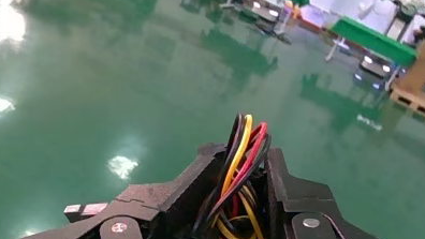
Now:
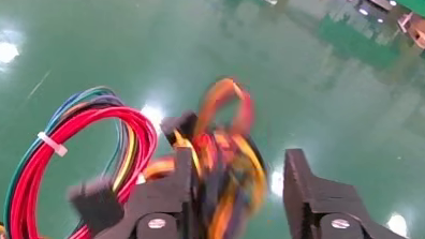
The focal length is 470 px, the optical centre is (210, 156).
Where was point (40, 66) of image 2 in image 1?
[158, 177]
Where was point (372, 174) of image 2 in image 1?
out of view
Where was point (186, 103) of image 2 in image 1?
hidden
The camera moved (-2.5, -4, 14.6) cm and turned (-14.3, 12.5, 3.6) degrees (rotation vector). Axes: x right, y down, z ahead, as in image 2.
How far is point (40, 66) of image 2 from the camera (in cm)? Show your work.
Match in image 1: (158, 177)
Lens distortion: small
Corrected for the turn = (158, 177) rotated by (14.3, -12.5, -3.6) degrees = (45, 63)
Shift in x = 45 - 40 = 5 px, too small to triangulate
Depth by eye ≈ 211.4 cm
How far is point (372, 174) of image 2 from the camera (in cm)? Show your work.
Match in image 1: out of view, so can't triangulate
Depth by eye ≈ 286.6 cm
